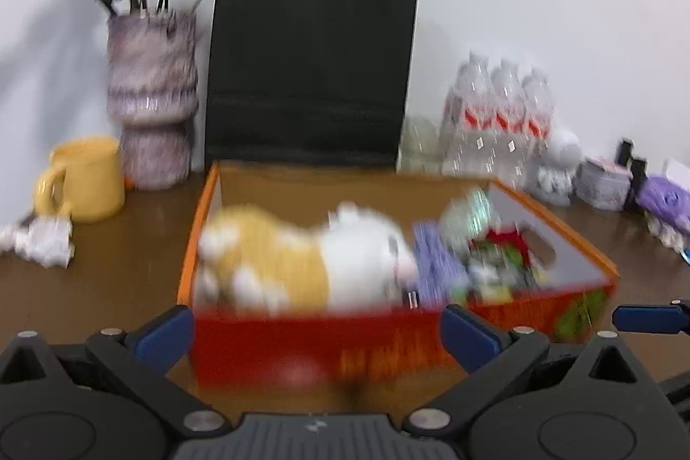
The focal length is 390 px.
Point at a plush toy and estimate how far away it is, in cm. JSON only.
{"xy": [258, 262], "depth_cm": 20.2}
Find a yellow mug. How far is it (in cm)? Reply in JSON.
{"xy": [82, 182], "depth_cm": 38.2}
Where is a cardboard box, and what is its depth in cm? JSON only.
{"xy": [307, 348], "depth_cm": 20.5}
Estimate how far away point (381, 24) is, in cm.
43.5
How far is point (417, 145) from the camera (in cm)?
58.6
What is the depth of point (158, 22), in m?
0.402
